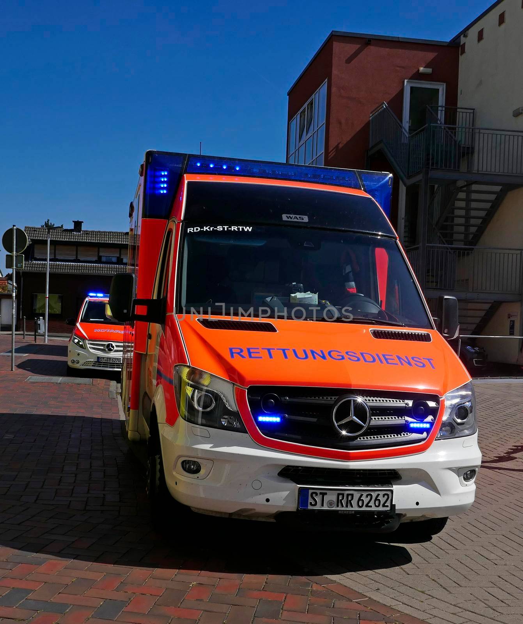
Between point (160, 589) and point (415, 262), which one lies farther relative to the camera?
point (415, 262)

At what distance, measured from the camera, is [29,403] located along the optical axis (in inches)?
433

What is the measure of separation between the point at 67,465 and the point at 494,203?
1712 centimetres

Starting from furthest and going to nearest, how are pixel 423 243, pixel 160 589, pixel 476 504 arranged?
pixel 423 243
pixel 476 504
pixel 160 589

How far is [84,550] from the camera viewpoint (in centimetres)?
444

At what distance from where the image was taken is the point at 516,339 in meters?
19.3

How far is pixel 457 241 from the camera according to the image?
22234 mm

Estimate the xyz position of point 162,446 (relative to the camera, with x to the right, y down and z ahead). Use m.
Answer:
(-0.60, 0.82, 4.46)

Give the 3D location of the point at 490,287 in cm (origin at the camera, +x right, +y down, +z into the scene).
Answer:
(633, -67, 2019)

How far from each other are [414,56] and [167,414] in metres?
21.1

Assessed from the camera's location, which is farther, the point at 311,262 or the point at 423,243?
the point at 423,243

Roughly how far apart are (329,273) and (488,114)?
1834 cm

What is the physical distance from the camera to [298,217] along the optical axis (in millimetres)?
5531

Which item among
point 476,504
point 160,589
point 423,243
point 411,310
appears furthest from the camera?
point 423,243

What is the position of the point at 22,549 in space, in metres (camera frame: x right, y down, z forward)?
(-1.44, 1.43, 4.39)

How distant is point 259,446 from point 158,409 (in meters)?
0.97

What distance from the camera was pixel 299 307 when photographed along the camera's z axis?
5.03 metres

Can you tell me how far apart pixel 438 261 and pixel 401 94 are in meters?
6.19

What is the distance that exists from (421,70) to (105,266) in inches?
1394

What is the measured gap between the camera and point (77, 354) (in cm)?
1539

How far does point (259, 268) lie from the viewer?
524cm

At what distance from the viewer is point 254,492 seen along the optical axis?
13.2ft

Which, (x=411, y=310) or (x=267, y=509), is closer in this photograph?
(x=267, y=509)
